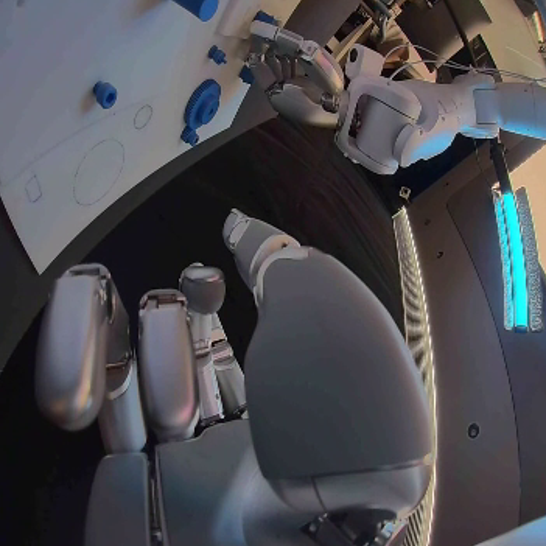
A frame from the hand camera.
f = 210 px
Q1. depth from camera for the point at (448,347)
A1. approximately 1146 mm

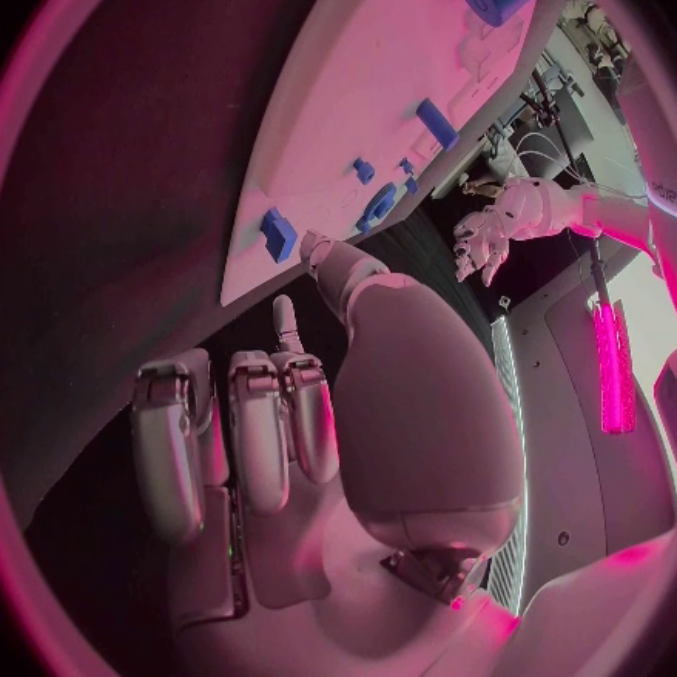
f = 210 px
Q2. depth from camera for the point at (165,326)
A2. approximately 132 mm

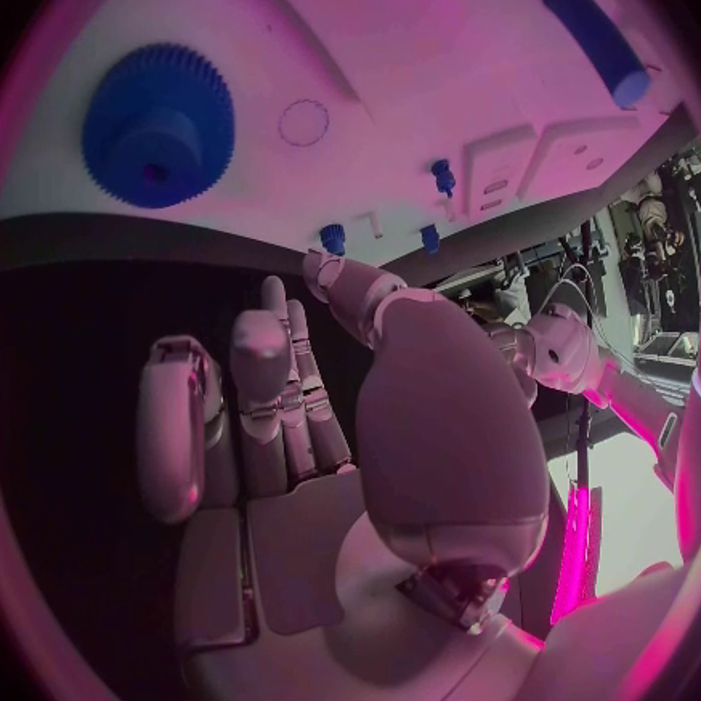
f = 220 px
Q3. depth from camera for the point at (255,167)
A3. approximately 89 mm

